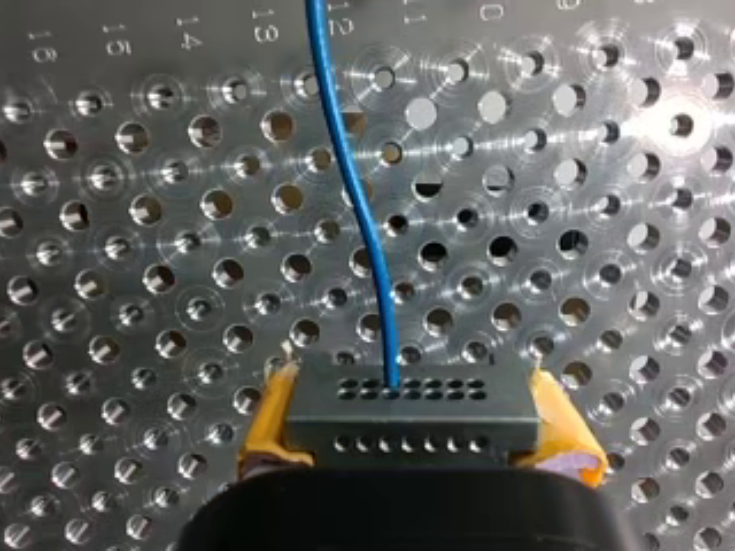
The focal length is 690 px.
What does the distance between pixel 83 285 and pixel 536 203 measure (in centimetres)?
13.4

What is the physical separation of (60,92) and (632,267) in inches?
6.56

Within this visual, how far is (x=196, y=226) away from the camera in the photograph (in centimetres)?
20.1

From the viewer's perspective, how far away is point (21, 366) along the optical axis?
0.213m

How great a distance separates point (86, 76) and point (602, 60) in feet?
0.459

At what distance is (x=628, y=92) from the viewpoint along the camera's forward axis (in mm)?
187

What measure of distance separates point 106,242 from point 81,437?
6.3cm

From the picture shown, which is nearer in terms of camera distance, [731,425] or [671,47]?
[671,47]

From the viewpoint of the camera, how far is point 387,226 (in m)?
0.200

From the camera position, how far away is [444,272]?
0.200 meters

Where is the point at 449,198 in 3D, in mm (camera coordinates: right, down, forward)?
(23, -22, 196)

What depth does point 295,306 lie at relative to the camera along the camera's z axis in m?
0.205

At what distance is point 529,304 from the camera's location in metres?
0.201

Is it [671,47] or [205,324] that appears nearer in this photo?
[671,47]

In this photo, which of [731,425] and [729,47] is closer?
[729,47]

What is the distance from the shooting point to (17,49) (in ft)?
0.631

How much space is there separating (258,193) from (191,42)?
0.043m

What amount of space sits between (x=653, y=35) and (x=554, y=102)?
0.099 feet

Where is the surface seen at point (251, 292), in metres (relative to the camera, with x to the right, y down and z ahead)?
(-0.034, 0.005, 0.205)

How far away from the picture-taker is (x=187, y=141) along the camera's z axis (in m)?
0.196

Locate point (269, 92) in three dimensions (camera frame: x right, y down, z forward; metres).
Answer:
(-0.026, -0.050, 0.192)
